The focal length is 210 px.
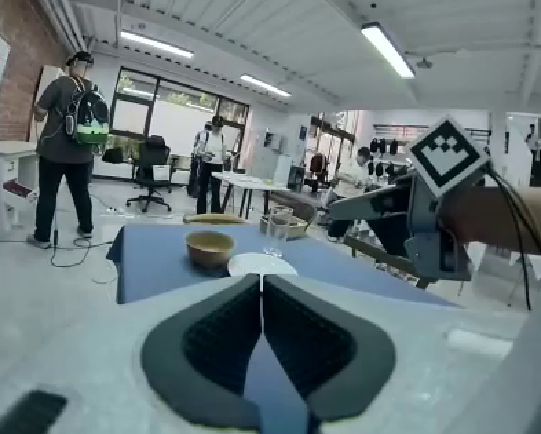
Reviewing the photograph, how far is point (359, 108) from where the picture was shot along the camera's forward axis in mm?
4235

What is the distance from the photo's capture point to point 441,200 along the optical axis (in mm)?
170

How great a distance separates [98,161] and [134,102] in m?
1.531

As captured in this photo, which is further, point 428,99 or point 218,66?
point 218,66

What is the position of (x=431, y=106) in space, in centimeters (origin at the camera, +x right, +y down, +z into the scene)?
(313.3, -194.0, 304.9)

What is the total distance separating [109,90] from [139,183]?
2.593 m

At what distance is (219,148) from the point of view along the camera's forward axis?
113.23 inches

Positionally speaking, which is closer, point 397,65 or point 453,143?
point 453,143

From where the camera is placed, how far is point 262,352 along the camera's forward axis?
268 mm

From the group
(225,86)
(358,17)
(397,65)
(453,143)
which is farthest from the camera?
(225,86)

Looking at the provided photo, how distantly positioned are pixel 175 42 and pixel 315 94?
309.2 centimetres

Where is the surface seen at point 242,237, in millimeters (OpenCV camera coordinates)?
(-85, 65, 648)

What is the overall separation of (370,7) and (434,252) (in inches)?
105.43

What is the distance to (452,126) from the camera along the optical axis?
0.156 metres

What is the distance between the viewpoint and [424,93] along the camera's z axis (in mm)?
2964

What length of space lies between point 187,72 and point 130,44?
1.442 metres

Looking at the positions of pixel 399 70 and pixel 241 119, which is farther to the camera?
pixel 241 119

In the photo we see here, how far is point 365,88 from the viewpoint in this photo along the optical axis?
11.419ft

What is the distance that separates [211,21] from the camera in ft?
6.794

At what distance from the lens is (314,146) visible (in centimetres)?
527.5

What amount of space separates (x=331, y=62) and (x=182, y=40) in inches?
105.97

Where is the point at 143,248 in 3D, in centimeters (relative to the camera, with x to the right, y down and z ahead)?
(-28.5, 8.1, 43.4)

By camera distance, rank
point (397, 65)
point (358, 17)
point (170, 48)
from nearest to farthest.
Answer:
1. point (358, 17)
2. point (397, 65)
3. point (170, 48)
